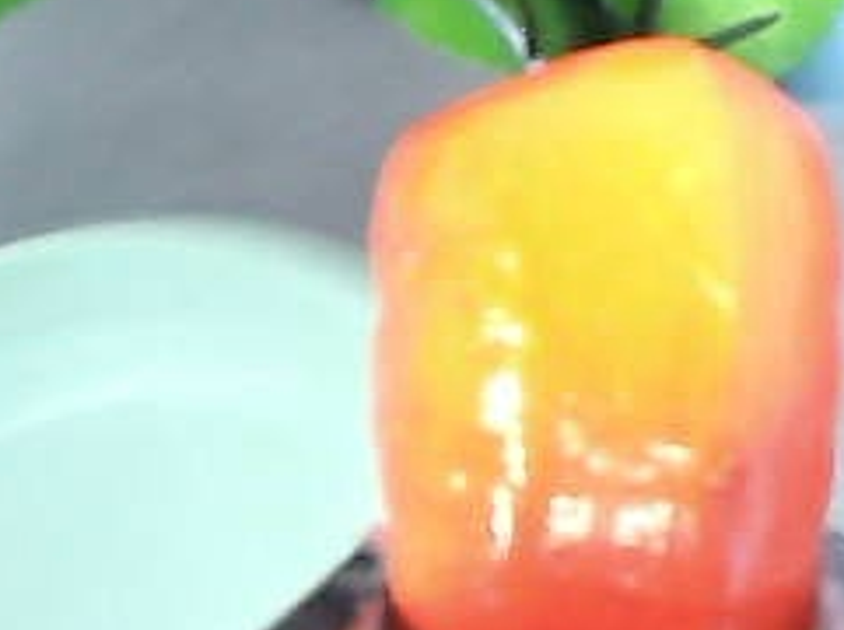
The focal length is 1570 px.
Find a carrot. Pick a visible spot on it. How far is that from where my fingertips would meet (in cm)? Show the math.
Where the fingertips would meet: pixel (604, 579), depth ~ 13.4 cm
Carrot: pixel (604, 229), depth ~ 11.1 cm
Ahead = object depth - fingertip depth = 11.1 - 13.4 = -2.3 cm
Right of the fingertips ~ 0.0 cm
Down from the fingertips ~ -2.9 cm
Total distance = sqrt(ahead**2 + right**2 + down**2) = sqrt((-2.3)**2 + 0.0**2 + (-2.9)**2) = 3.7 cm
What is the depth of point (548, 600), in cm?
10.8
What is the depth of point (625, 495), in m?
0.107
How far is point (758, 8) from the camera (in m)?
0.133
